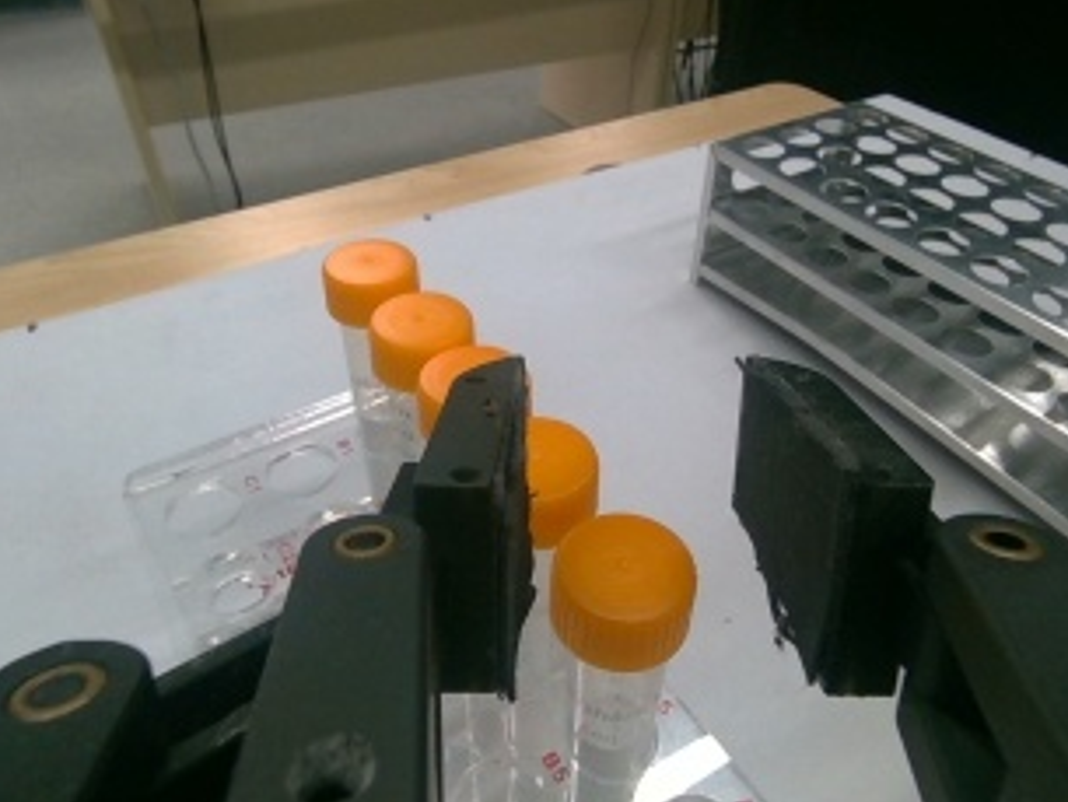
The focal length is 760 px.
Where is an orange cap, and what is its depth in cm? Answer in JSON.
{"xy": [621, 565], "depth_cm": 10.8}
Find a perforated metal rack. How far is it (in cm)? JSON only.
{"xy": [971, 285], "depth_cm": 25.7}
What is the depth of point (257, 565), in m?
0.169
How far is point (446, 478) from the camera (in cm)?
7.5
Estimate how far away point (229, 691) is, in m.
0.069
